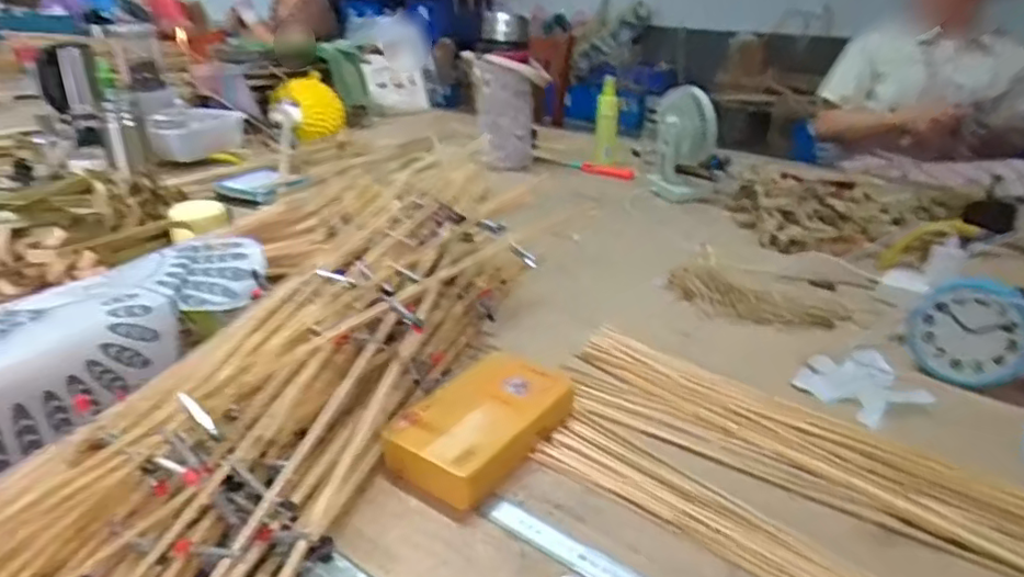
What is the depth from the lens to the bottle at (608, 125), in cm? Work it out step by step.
Opposite edges: (609, 74), (604, 164)
True span across the line of sight ≈ 21.6 cm
Apparent span = √((609 − 604)² + (164 − 74)²) = 90 px
Focal length ≈ 650 px
Depth = focal length × true span ÷ apparent span = 650 × 21.6 ÷ 90 = 156.0 cm
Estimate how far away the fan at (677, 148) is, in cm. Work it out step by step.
Opposite edges: (689, 84), (675, 202)
True span across the line of sight ≈ 24.2 cm
Apparent span = √((689 − 675)² + (202 − 84)²) = 119 px
Depth = focal length × true span ÷ apparent span = 650 × 24.2 ÷ 119 = 132.2 cm
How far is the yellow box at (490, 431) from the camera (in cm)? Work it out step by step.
Opposite edges: (411, 488), (535, 363)
True span across the line of sight ≈ 17.3 cm
Apparent span = √((535 − 411)² + (488 − 363)²) = 176 px
Depth = focal length × true span ÷ apparent span = 650 × 17.3 ÷ 176 = 63.9 cm
